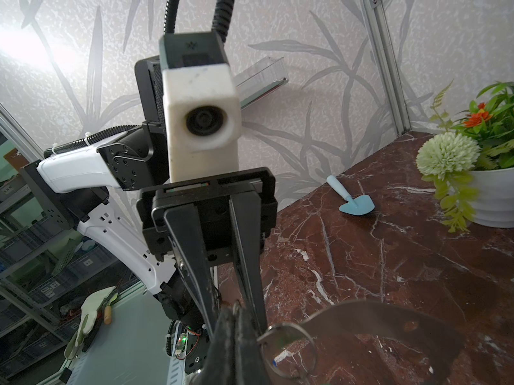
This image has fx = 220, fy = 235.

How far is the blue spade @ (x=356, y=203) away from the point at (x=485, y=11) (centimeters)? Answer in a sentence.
Measured point to point, the blue spade @ (x=356, y=203) and the point at (x=485, y=11) are 40.9 cm apart.
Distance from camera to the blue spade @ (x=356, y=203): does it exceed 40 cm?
Yep.
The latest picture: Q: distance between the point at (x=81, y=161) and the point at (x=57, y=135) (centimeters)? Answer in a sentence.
The vector from the point at (x=81, y=161) to the point at (x=57, y=135) has a length of 51.2 cm.
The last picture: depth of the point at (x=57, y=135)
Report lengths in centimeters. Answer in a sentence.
The range from the camera to the point at (x=57, y=135) is 58.0 cm.
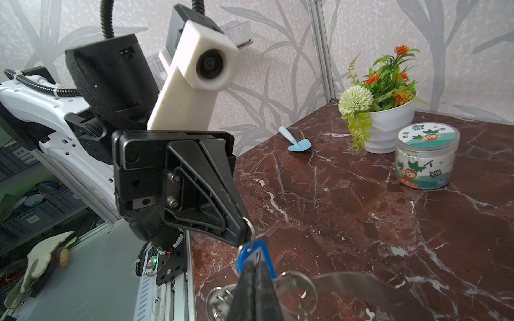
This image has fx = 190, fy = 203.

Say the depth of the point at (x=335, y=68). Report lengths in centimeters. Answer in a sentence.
Looking through the camera, the point at (x=335, y=68) is about 78.7 cm away.
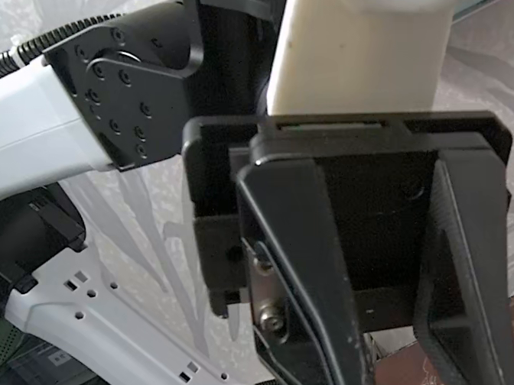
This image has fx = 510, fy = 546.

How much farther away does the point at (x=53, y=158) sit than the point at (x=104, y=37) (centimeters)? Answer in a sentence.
The difference in camera distance, the point at (x=53, y=158) minus the point at (x=104, y=37), is 5.4 cm.
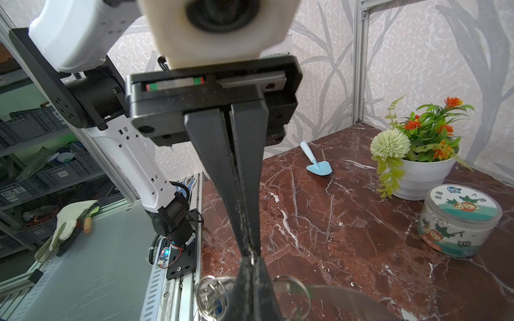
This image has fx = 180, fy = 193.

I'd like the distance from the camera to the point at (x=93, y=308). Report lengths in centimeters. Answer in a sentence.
The estimated depth of the point at (x=93, y=308) from the camera is 42.0 cm.
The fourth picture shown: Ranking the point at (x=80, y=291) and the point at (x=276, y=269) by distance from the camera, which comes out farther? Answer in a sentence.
In terms of distance to the camera, between the point at (x=80, y=291) and the point at (x=276, y=269) the larger belongs to the point at (x=80, y=291).
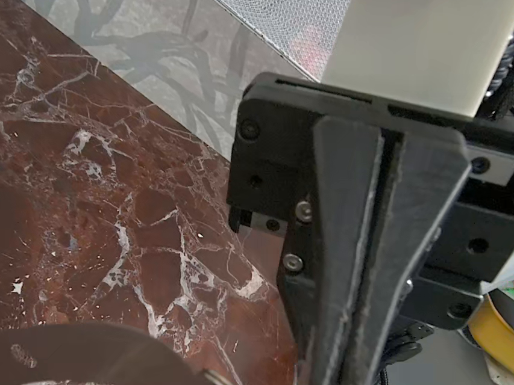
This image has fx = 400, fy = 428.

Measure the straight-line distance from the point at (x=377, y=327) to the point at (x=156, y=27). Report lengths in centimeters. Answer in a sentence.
In the real scene, the point at (x=377, y=327) and the point at (x=156, y=27) are separated by 69.5 cm, point to point.
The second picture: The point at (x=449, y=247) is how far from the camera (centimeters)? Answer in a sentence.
The z-distance from the camera to the point at (x=449, y=247) is 27.6 cm.
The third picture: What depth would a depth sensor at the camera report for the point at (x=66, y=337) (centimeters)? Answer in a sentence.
Along the camera's viewing axis, the point at (x=66, y=337) is 42.6 cm out.
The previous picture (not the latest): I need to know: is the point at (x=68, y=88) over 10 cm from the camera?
Yep.
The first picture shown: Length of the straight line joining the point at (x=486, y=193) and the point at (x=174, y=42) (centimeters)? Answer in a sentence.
The real-world distance between the point at (x=486, y=193) and the point at (x=174, y=42) is approximately 44.1 cm.
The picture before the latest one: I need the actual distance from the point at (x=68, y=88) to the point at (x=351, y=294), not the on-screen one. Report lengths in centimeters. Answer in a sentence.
The actual distance between the point at (x=68, y=88) and the point at (x=351, y=294) is close to 54.1 cm.
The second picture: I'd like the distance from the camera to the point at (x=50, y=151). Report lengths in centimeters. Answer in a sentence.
The estimated depth of the point at (x=50, y=151) from the camera is 33.5 cm.
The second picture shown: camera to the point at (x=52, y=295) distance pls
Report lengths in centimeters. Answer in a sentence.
The point at (x=52, y=295) lies at roughly 50.2 cm from the camera.
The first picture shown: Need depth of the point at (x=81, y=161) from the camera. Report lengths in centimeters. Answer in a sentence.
The camera is separated from the point at (x=81, y=161) by 25.2 cm.
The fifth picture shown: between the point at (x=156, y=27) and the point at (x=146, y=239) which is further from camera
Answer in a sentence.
Given the point at (x=156, y=27) and the point at (x=146, y=239), the farther one from the lens is the point at (x=156, y=27).
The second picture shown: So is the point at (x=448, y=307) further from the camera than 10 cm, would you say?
Yep.
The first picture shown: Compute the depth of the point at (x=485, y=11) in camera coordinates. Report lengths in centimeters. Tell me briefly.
The depth of the point at (x=485, y=11) is 47.8 cm.
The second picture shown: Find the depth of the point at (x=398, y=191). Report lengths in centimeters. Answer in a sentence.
The point at (x=398, y=191) lies at roughly 37.1 cm from the camera.
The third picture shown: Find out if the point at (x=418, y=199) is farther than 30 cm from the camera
Nope.
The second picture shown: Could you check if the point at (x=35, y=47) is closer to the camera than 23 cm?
Nope.
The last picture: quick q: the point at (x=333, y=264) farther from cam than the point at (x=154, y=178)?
Nope.
